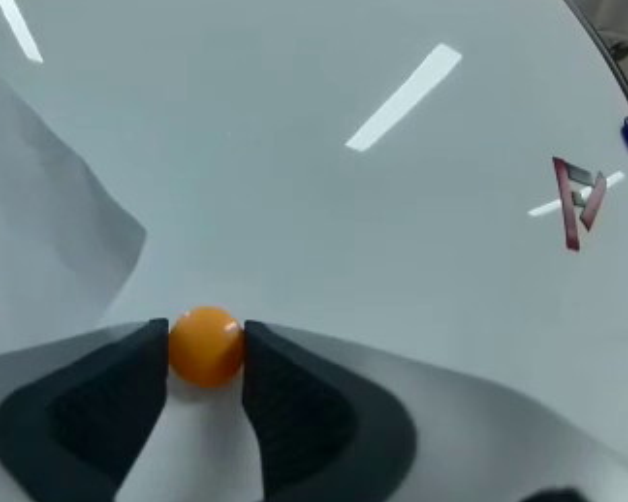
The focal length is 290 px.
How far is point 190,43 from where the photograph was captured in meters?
0.153

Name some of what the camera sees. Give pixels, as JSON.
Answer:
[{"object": "ball", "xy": [208, 344]}]

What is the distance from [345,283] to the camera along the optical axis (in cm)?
13.1

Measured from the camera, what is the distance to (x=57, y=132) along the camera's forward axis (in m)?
0.118

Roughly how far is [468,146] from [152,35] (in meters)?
0.223

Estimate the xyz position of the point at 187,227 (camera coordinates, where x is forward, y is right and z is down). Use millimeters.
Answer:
(122, -55, -9)

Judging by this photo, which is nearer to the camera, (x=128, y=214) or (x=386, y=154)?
(x=128, y=214)

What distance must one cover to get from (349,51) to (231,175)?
0.120 m

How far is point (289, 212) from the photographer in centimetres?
13.2

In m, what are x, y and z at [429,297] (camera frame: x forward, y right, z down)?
(0.137, 0.050, 0.021)

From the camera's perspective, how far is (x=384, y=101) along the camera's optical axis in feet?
0.526

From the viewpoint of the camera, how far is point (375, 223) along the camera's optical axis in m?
0.140

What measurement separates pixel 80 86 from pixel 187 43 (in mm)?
83

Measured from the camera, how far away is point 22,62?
0.127 metres

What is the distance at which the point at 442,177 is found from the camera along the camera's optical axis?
0.502 ft

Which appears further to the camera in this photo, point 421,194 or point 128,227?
point 421,194

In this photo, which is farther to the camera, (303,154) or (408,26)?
(408,26)

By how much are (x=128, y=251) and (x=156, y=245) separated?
0.58 inches
